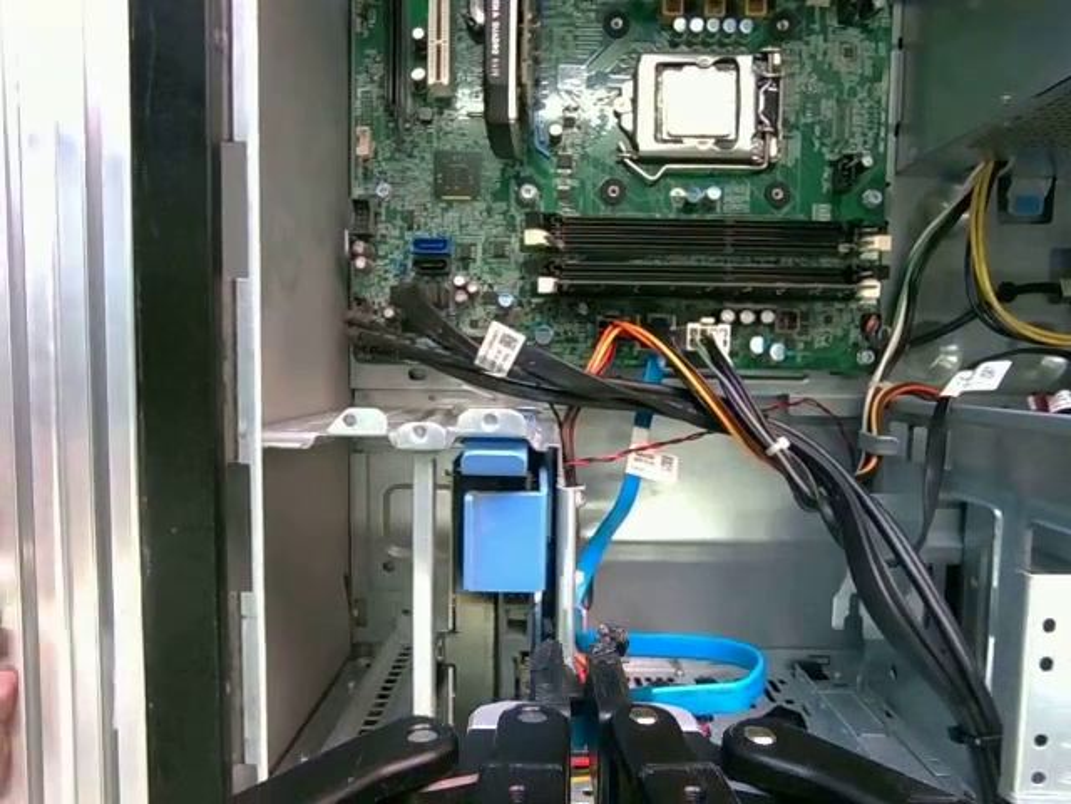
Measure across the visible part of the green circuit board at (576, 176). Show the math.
Physical size ~ 24.2 cm
Edges: (353, 169), (884, 188)
Size in pixels = sqrt((884 - 353)**2 + (188 - 169)**2) = 531 px
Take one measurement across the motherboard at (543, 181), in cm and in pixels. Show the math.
Physical size ~ 24.4 cm
Edges: (351, 178), (886, 187)
Size in pixels = sqrt((886 - 351)**2 + (187 - 178)**2) = 535 px
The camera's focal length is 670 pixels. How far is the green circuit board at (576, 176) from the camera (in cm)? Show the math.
Depth = focal length * physical size / size in pixels = 670 * 24.2 / 531 = 30.5 cm
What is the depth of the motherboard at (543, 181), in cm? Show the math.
Depth = focal length * physical size / size in pixels = 670 * 24.4 / 535 = 30.6 cm
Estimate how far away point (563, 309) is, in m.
0.304
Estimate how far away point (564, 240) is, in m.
0.293
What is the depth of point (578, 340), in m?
0.305
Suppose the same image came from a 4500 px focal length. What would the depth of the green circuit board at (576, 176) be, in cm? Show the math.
Depth = focal length * physical size / size in pixels = 4500 * 24.2 / 531 = 205.1 cm
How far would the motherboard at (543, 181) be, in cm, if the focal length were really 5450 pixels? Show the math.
Depth = focal length * physical size / size in pixels = 5450 * 24.4 / 535 = 248.6 cm
